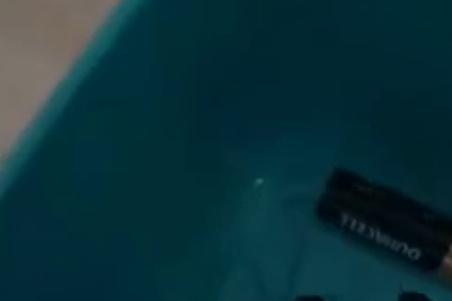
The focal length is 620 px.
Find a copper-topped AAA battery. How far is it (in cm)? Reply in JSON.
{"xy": [367, 210], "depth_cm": 14.8}
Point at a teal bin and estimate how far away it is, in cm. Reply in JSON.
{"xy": [277, 65], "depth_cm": 11.9}
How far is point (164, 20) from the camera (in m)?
0.092
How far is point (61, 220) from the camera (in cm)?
9.6
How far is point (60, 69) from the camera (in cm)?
17.0
